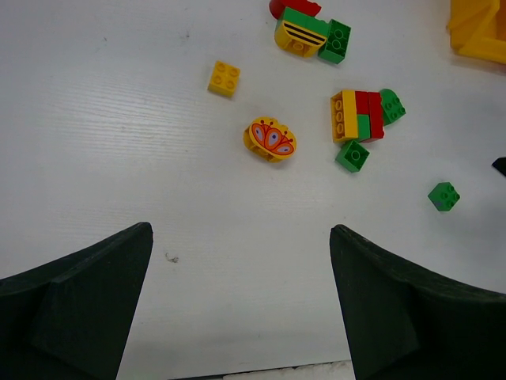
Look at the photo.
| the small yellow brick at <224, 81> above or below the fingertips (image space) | above |
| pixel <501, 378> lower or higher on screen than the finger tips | lower |
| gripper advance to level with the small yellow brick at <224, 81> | 10.1 inches |
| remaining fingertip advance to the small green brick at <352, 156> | 8.9 inches |
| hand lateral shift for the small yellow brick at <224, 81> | left: 1.0 inches |
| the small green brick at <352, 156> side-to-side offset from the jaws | right: 5.7 inches |
